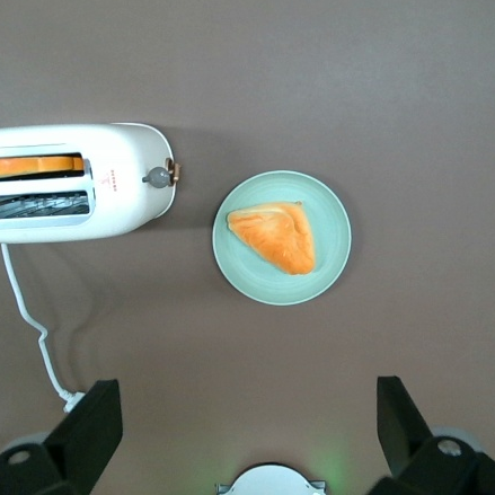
Prompt: closer to camera: the plate or the toaster?
Response: The toaster

Prompt: Could a parallel gripper set to 0.1 m close around the plate?
Response: No

Prompt: Using depth, how far is the desk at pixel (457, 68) from the toaster at pixel (54, 183)? Roughly is fine.
Response: 0.54 m

